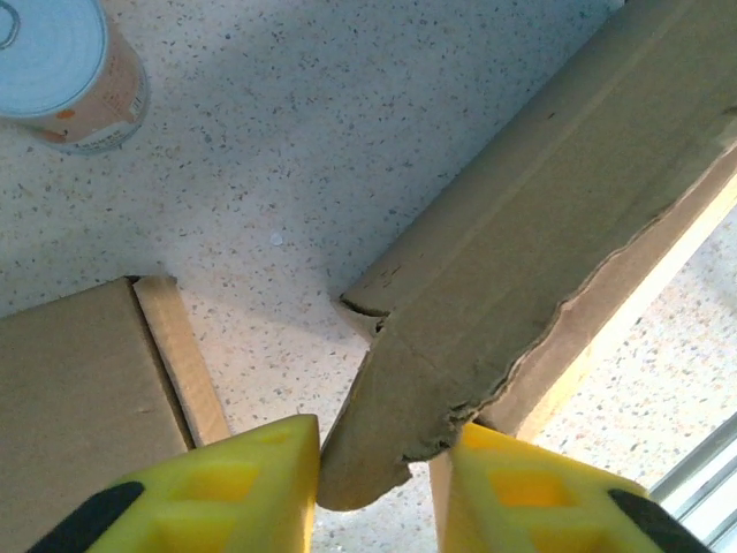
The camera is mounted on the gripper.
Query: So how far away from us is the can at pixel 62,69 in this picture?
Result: I'd estimate 7.7 in.
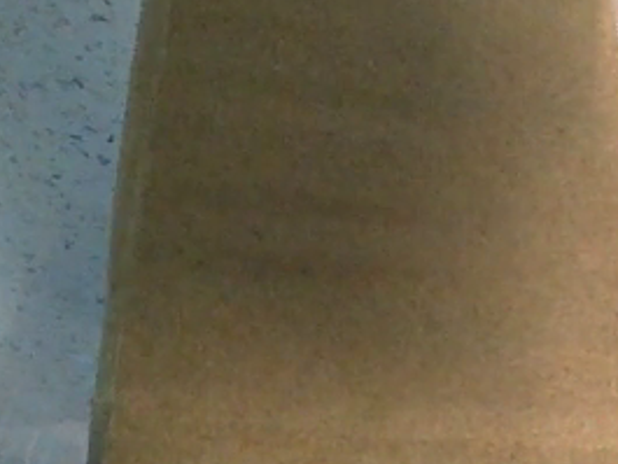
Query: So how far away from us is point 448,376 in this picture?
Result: I'd estimate 3.0 in.
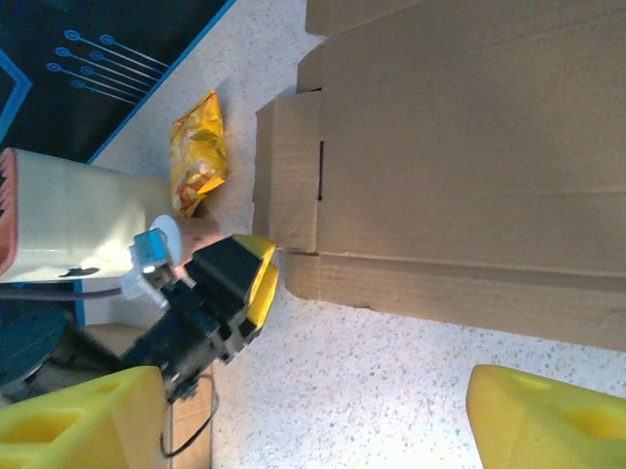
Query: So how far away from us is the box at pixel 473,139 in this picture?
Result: I'd estimate 12.1 in.
